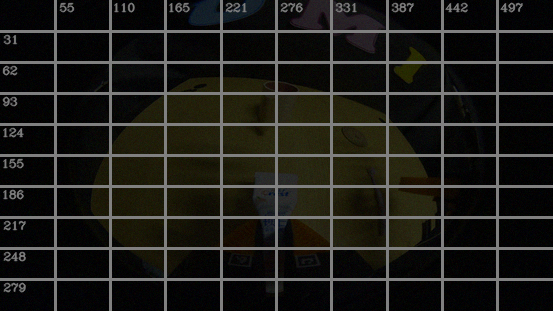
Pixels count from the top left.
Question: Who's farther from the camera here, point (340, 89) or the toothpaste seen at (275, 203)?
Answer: point (340, 89)

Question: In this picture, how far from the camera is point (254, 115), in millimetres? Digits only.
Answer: 324

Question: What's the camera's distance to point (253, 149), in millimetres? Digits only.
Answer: 254

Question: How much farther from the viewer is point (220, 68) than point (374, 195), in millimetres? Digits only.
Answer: 196

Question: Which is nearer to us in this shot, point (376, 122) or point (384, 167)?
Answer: point (384, 167)

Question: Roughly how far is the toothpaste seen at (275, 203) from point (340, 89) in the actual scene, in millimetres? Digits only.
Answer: 638

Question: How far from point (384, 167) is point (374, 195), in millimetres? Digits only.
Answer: 126

